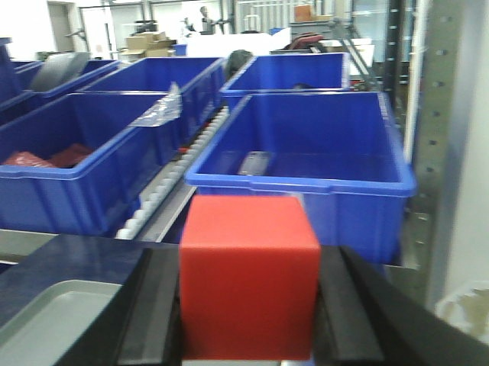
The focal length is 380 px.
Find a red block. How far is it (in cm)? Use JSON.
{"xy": [250, 248], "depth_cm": 8.5}
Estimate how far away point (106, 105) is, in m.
1.109
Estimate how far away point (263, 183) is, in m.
0.577
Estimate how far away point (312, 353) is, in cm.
9.6
